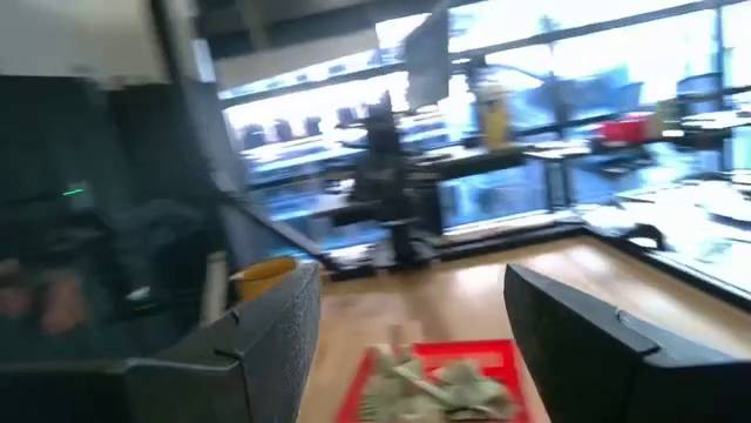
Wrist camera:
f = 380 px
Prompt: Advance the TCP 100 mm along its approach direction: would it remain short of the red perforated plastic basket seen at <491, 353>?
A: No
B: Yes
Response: B

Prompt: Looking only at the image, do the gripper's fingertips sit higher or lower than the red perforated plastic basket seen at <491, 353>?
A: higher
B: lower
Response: A

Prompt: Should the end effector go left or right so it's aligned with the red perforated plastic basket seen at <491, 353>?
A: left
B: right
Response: B

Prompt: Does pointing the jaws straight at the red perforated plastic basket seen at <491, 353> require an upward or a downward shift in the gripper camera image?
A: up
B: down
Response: B

